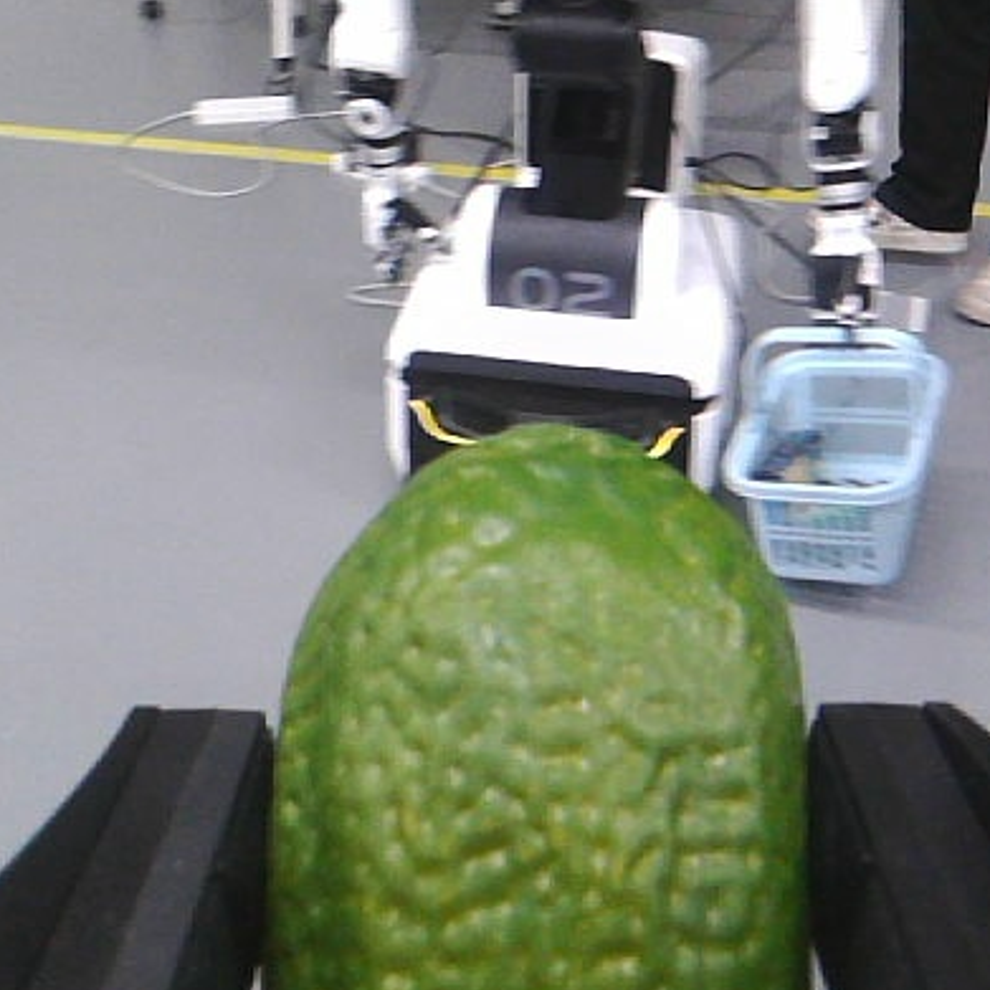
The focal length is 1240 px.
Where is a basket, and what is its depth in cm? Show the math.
Pixel: (836, 543)
Opposite edges: (801, 581), (857, 321)
Apparent size = sqrt((857 - 801)^2 + (581 - 321)^2) = 266 px
Real size ≈ 34.7 cm
Depth = focal length * real size / apparent size = 1240 * 34.7 / 266 = 161.8 cm
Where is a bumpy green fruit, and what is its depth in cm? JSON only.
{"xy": [543, 781], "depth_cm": 9.9}
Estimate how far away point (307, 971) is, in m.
0.103
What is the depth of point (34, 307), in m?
2.342
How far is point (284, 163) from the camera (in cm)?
283.8
